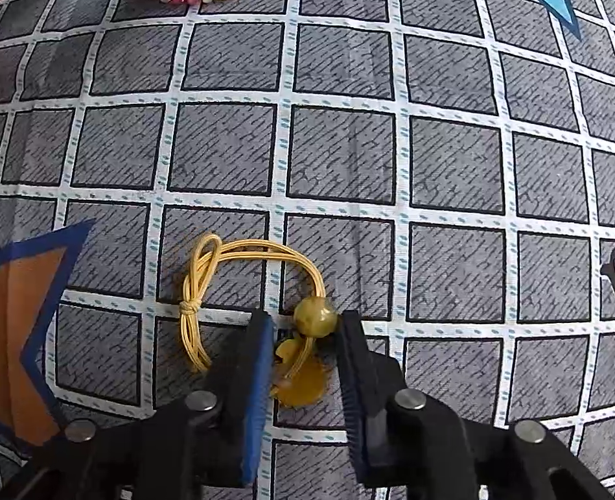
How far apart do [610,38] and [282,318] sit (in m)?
0.199

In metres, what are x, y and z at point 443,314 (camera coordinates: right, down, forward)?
(0.042, 0.021, 0.119)

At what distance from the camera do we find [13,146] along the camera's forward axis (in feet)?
0.404

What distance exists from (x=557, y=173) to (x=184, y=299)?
136mm

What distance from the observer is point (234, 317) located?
118mm

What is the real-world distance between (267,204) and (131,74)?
0.240 feet

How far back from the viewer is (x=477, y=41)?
13.0 cm

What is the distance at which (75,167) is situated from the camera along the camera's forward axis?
0.402 feet

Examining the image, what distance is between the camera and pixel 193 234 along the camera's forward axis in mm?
121

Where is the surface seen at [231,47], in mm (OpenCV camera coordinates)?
(-27, -72, 128)

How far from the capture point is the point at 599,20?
13.4 centimetres

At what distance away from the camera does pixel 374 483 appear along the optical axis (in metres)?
0.066

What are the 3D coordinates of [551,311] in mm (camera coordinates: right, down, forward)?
(85, 23, 119)

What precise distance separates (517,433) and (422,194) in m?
0.079

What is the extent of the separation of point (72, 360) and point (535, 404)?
0.160m

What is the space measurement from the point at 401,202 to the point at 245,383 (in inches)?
2.86

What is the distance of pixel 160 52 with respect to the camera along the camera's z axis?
0.128 metres

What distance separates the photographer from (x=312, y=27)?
12.9 centimetres
